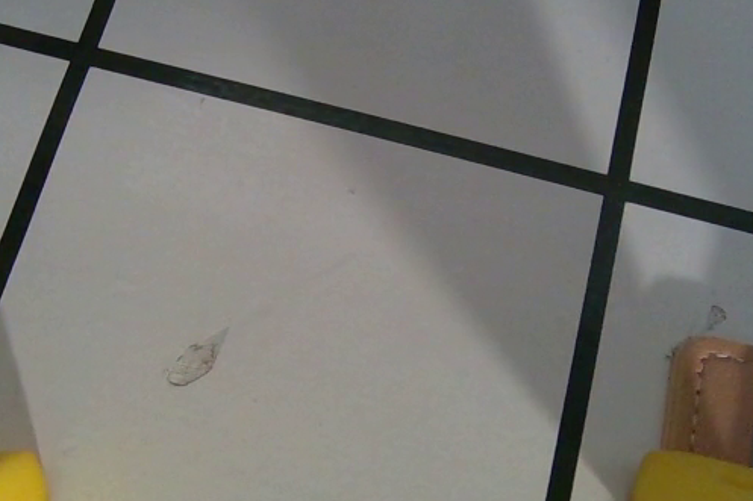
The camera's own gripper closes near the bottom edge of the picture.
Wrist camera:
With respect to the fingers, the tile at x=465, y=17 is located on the right.
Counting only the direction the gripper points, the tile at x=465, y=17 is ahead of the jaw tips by 0.052 m.
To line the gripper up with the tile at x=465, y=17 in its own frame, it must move 0.064 m up.
